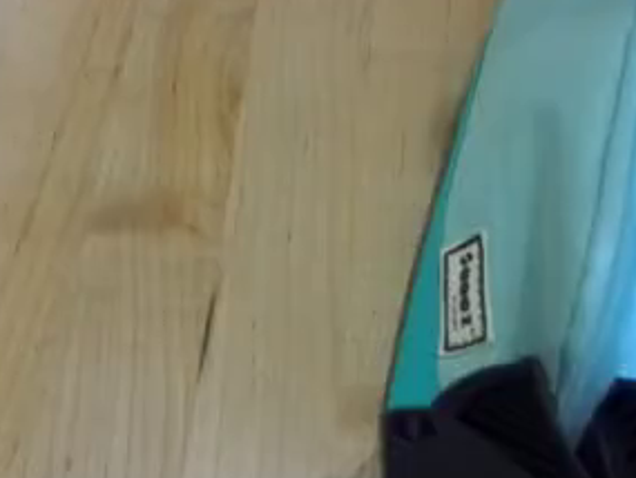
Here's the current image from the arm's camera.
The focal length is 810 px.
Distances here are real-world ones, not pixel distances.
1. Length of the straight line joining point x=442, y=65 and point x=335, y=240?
I'd say 0.091 m.
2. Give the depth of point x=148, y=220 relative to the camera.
0.284 m.
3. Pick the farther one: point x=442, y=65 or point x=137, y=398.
Point x=442, y=65.
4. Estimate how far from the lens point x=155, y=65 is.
Depth: 0.317 m.
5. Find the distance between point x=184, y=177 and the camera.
Depth: 0.294 m.
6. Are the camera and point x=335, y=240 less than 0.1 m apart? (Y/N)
N.
